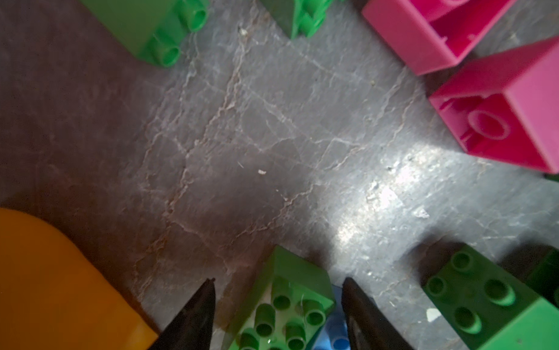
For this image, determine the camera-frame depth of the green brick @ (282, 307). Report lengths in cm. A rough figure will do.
about 8 cm
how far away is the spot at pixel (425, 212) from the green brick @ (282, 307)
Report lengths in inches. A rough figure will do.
about 3 in
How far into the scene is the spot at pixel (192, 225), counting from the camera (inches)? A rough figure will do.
about 4 in
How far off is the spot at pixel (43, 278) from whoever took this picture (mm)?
about 86 mm
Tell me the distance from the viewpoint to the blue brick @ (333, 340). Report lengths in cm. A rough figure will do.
about 9 cm
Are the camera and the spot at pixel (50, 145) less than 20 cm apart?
yes
